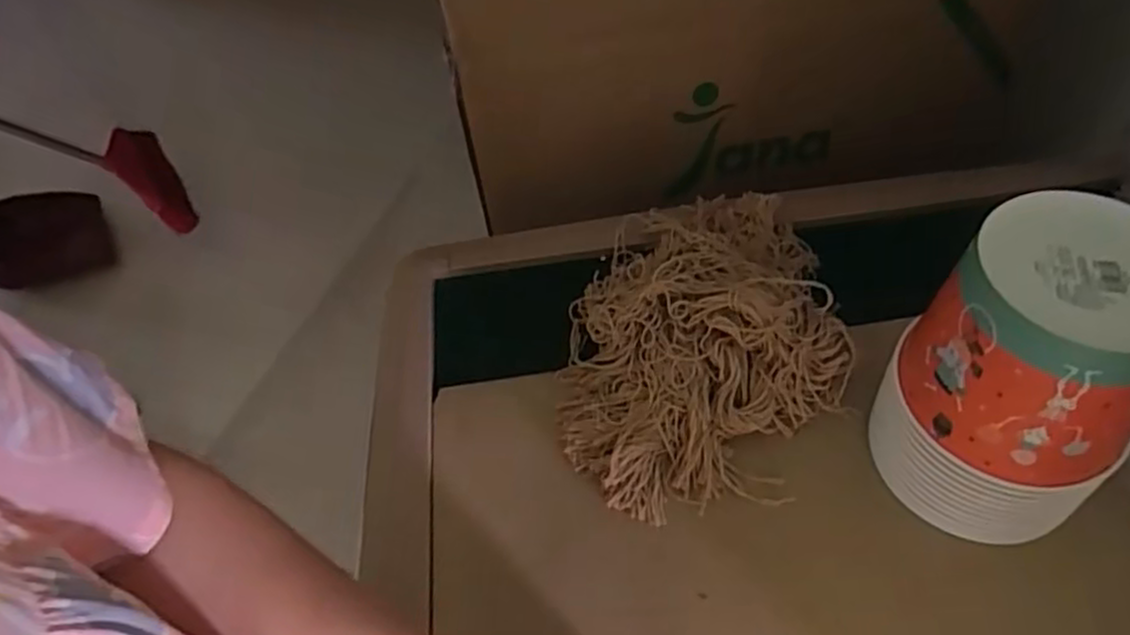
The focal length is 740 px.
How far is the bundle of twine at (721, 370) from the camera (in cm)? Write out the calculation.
Opposite edges: (702, 200), (702, 506)
Real size ≈ 27.0 cm
Size in the image = 506 − 200 = 306 px
Distance from the camera = focal length × real size ÷ size in the image = 740 × 27.0 ÷ 306 = 65.3 cm
